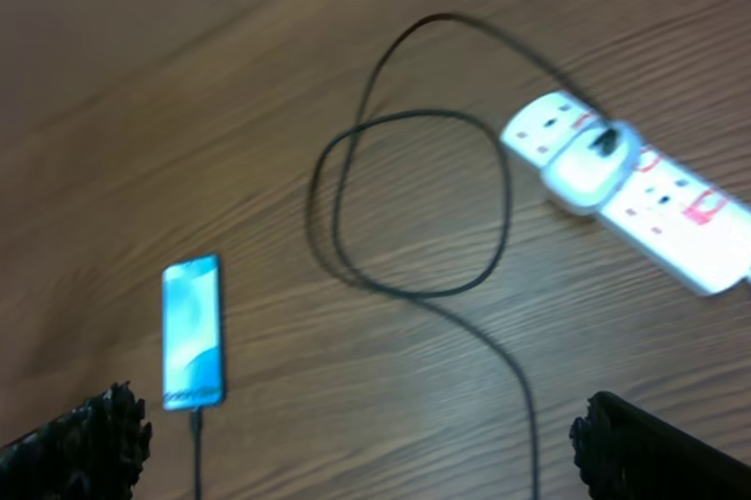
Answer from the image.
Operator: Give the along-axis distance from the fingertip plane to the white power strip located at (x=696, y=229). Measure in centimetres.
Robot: Roughly 23.1 cm.
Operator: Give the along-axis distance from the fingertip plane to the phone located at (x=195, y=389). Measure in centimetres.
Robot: Roughly 28.8 cm.
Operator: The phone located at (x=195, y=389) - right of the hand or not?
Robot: No.
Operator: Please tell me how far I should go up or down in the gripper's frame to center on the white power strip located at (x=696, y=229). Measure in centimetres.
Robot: Down: 5.1 cm.
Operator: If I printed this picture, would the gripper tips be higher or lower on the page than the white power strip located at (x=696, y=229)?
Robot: Lower.
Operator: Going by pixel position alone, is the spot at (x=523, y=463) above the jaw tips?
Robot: No.
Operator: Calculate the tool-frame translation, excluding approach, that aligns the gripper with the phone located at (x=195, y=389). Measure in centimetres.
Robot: Left: 18.1 cm, down: 25.4 cm.
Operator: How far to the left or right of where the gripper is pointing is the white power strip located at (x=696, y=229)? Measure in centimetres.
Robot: Right: 23.6 cm.
